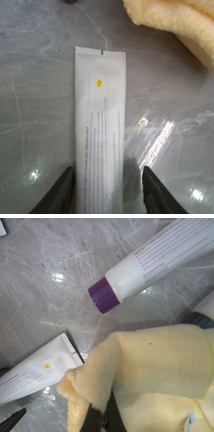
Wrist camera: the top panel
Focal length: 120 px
what sideways move puts the gripper in line with the toothpaste tube near [100, 120]? In mm, please.
=> 8 mm to the left
Would the toothpaste tube near [100, 120] remain out ahead of the end effector after it moves 60 mm forward?
A) Yes
B) No
=> B
